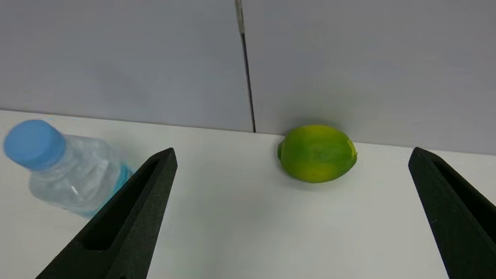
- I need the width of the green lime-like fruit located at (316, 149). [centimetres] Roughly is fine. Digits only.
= 9
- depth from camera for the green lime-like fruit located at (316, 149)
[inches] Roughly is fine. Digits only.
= 12
